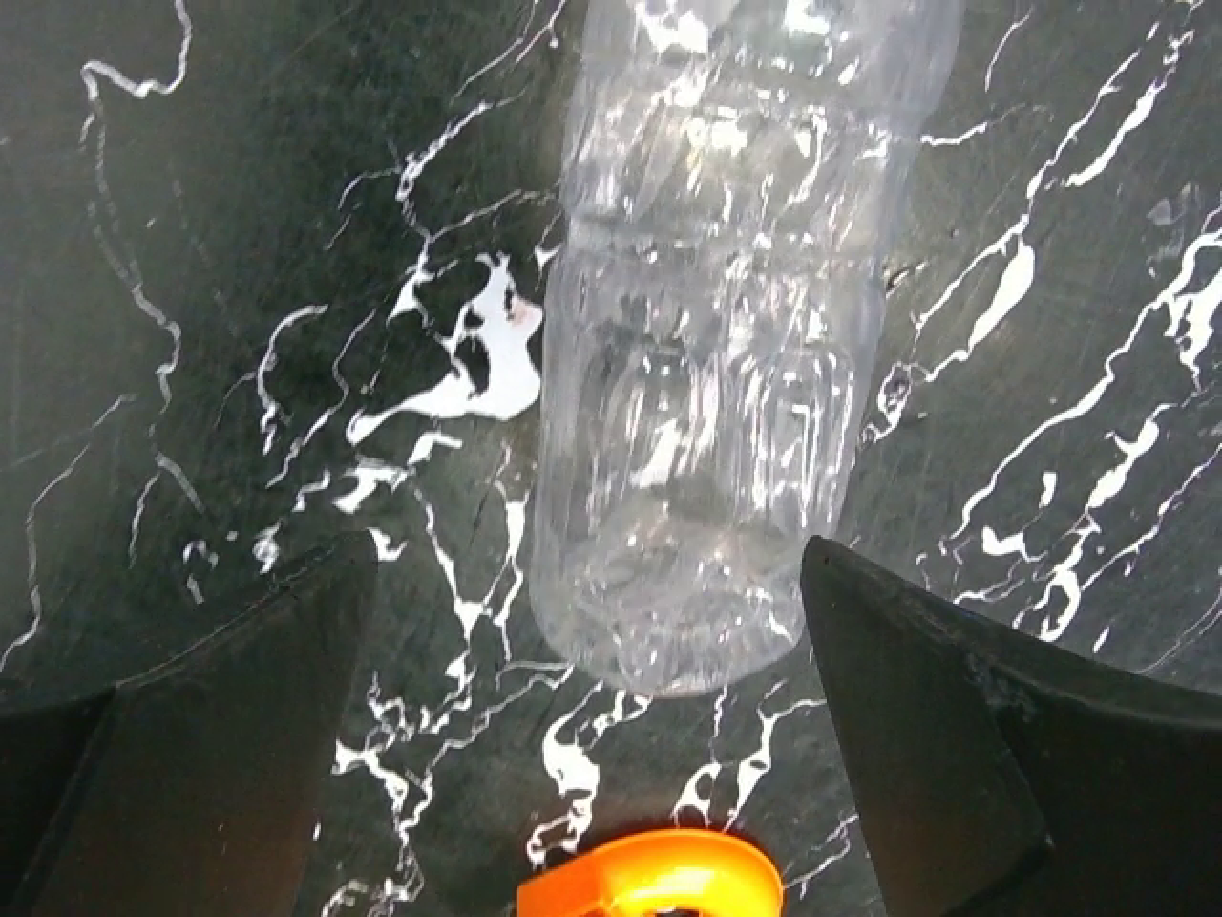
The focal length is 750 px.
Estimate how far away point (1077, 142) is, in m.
0.175
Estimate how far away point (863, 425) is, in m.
0.201
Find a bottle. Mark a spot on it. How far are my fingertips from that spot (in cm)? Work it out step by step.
Where the fingertips would meet: pixel (587, 556), depth ≈ 14.9 cm
Bottle: pixel (739, 142), depth ≈ 16.6 cm
Forward = object depth - fingertip depth = 16.6 - 14.9 = 1.7 cm
Right of the fingertips ≈ 3.4 cm
Down from the fingertips ≈ -9.0 cm
Total distance = √(forward² + right² + down²) = √(1.7² + 3.4² + (-9.0)²) = 9.8 cm
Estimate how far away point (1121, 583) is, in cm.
23.7
